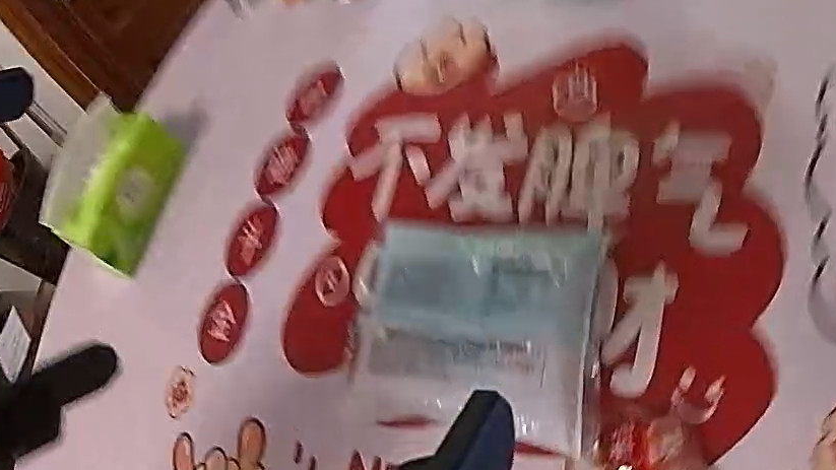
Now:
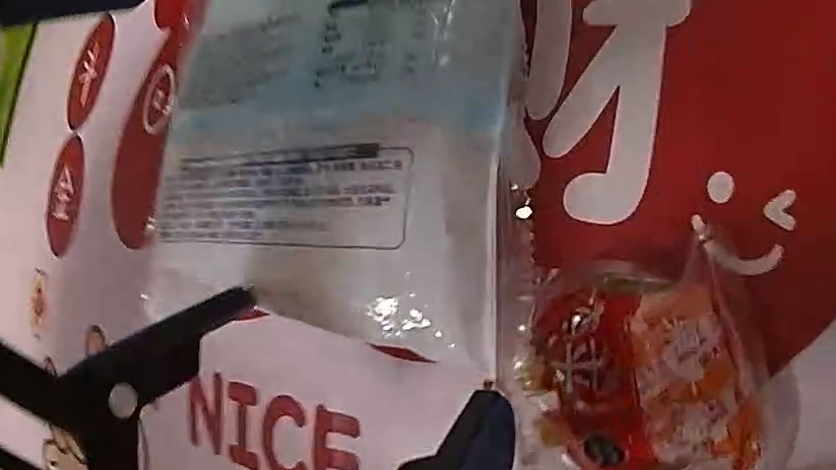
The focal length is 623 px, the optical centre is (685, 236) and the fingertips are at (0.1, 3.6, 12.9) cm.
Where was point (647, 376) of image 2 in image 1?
[652, 455]
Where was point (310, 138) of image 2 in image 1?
[482, 334]
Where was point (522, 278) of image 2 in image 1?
[593, 417]
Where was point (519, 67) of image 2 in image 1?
[592, 315]
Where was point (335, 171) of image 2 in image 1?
[500, 353]
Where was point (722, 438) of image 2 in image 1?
out of view
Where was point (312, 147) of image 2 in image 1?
[484, 339]
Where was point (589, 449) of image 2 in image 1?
out of view
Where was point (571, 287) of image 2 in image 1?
[616, 419]
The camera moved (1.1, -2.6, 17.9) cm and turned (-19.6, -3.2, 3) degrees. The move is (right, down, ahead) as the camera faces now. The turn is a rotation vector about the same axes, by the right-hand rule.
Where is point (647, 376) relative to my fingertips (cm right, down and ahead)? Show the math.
Match in image 1: (652, 455)
Lens distortion: too large to triangulate
Estimated depth: about 12.4 cm
Right of the camera = (x - centre x) * depth / focal length = (647 - 685) * 12.4 / 623 = -0.8 cm
Down from the camera = (y - centre y) * depth / focal length = (376 - 236) * 12.4 / 623 = 2.8 cm
Offset = (right, down, depth) - fingertips = (-0.8, 2.8, 12.4) - (0.1, 3.6, 12.9) = (-0.9, -0.8, -0.5) cm
Between the fingers? yes
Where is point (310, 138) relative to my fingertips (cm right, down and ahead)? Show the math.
Match in image 1: (482, 334)
Lens distortion: too large to triangulate
Estimated depth: about 14.3 cm
Right of the camera: about -10.0 cm
Down from the camera: about -2.6 cm
Offset = (right, down, depth) - fingertips = (-10.0, -2.6, 14.3) - (0.1, 3.6, 12.9) = (-10.1, -6.2, 1.4) cm
Between the fingers? no
